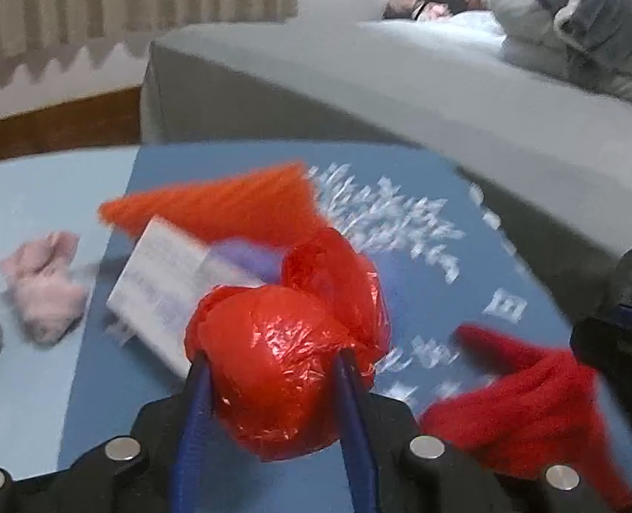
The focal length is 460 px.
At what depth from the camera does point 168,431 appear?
0.083 m

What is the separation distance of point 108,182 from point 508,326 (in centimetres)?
35.3

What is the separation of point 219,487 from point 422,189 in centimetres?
32.5

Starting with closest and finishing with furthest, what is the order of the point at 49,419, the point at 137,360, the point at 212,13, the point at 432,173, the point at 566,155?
the point at 49,419, the point at 137,360, the point at 432,173, the point at 566,155, the point at 212,13

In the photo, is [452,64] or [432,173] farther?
[452,64]

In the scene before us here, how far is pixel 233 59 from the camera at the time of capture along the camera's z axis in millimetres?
1147

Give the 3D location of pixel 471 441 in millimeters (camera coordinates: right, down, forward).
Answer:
(69, 80, 179)

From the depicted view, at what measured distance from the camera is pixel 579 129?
809 mm

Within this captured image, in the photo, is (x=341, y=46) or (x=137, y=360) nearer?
(x=137, y=360)

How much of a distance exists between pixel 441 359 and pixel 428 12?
2768 mm

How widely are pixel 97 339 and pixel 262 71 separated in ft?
3.155

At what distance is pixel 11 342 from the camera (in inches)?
8.77

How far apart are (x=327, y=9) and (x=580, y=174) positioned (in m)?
2.291

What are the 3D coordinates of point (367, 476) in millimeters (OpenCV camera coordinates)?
(10, 40, 76)

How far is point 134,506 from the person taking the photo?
2.54 inches

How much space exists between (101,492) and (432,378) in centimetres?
20.1

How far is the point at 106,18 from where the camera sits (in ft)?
5.377

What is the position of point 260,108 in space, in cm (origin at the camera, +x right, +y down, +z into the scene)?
(-13.0, -35.9, 106.1)

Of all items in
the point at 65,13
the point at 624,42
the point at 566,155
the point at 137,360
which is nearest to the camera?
the point at 137,360

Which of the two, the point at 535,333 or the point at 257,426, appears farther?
the point at 535,333

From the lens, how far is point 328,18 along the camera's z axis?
8.087 feet

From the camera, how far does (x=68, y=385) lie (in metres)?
0.206

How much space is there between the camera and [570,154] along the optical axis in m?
0.659
